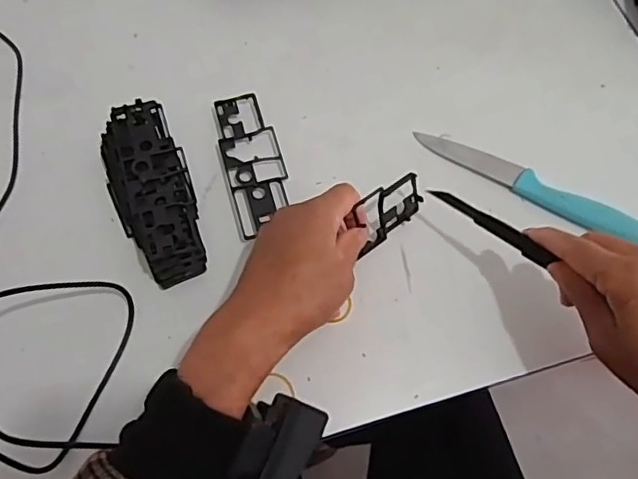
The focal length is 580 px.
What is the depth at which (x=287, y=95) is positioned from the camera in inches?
18.50

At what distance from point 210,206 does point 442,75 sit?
0.761ft

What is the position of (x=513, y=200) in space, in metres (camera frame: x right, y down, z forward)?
(0.149, -0.030, 0.450)

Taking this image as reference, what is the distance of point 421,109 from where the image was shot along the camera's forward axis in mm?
485

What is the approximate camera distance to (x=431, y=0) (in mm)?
530

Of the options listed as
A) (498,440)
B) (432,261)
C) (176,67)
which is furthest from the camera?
(498,440)

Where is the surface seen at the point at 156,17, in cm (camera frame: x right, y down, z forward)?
(-14.3, -19.5, 49.9)

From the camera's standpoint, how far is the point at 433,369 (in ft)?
1.309

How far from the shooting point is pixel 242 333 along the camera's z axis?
12.01 inches

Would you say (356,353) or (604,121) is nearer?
(356,353)

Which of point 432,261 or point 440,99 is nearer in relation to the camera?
point 432,261

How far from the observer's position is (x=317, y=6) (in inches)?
20.42

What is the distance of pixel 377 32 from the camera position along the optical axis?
1.688ft

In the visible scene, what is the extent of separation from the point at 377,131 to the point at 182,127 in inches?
6.17

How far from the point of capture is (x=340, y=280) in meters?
0.349

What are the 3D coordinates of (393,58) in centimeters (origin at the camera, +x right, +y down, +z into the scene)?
(6.5, -15.7, 50.5)

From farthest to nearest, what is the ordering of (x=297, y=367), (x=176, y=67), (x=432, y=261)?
1. (x=176, y=67)
2. (x=432, y=261)
3. (x=297, y=367)

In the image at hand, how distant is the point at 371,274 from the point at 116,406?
0.191m

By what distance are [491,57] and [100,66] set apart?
0.339 meters

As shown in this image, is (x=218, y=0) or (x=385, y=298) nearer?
(x=385, y=298)

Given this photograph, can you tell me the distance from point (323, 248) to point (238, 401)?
98mm

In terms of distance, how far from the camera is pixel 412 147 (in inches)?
18.33

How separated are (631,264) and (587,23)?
1.018ft
